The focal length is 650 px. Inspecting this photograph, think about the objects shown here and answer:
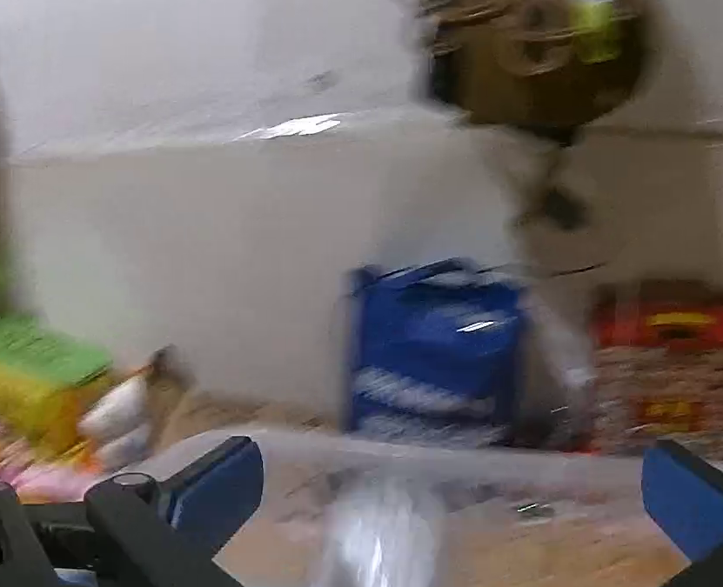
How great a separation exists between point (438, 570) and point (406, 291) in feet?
2.099

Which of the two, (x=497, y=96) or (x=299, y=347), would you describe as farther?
(x=299, y=347)

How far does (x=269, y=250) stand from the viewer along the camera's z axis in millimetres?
984

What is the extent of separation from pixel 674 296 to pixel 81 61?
1015mm

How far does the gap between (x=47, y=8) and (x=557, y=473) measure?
1082mm

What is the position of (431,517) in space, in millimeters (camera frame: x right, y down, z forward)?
(29, 96, 267)

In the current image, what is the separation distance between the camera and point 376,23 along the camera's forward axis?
34.09 inches

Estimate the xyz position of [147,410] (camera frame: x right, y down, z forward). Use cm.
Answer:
(-36.0, 19.0, 103.0)

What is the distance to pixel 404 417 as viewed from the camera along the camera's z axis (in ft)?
2.828

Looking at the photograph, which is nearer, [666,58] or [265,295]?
[666,58]

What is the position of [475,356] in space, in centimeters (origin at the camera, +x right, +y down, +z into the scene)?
(14.5, 8.0, 82.1)

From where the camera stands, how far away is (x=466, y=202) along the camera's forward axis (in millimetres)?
914

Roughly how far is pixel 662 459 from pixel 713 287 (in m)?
0.909

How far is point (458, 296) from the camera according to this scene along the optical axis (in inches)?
35.42

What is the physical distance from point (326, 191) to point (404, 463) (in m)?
0.714

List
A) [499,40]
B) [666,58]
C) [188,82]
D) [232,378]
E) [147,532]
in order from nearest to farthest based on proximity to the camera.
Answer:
[147,532], [499,40], [666,58], [188,82], [232,378]

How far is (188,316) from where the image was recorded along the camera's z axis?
104.2 centimetres

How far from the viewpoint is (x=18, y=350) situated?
100.3 cm

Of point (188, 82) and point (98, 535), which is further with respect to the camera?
point (188, 82)

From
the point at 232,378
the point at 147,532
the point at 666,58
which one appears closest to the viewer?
the point at 147,532

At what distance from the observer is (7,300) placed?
3.615ft

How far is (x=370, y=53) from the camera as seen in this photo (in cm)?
87.9

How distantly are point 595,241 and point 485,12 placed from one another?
39.9 cm
